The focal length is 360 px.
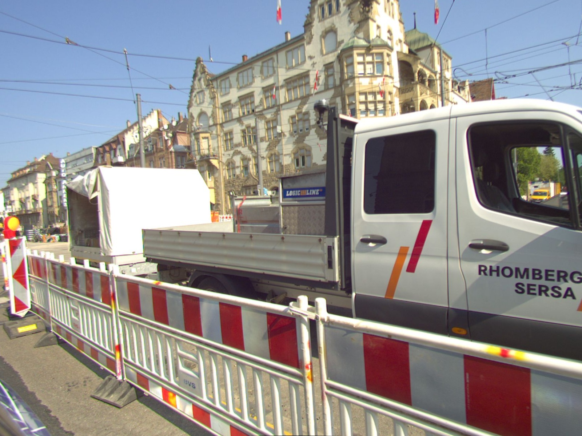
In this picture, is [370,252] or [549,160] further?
[370,252]

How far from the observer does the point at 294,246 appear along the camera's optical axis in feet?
11.5

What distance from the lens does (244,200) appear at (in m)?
5.02

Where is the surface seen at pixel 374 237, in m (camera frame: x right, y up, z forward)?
(0.70, -0.16, 3.04)

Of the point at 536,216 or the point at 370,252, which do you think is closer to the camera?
the point at 536,216

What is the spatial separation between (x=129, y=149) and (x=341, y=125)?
228 ft

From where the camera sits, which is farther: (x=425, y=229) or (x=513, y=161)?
(x=425, y=229)

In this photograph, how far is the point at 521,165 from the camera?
7.56 feet

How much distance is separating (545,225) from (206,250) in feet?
11.1

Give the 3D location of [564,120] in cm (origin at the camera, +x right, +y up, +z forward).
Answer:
(171, 60, 225)

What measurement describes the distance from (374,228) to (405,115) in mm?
933

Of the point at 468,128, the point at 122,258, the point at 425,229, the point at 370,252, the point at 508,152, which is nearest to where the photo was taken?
the point at 508,152

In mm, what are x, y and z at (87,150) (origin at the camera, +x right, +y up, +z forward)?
(-42767, 13848, 76791)

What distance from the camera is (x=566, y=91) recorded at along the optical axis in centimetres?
223

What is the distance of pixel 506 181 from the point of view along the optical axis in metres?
2.35

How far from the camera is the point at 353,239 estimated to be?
3.34 meters

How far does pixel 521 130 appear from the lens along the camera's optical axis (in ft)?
8.42

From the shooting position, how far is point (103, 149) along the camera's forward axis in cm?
7081

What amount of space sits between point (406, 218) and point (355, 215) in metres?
0.50

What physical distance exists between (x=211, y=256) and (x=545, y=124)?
345cm

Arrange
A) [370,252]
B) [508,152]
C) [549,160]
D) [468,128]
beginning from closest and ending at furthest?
[549,160] < [508,152] < [468,128] < [370,252]

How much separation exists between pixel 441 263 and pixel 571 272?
30.4 inches

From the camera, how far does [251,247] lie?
390 centimetres
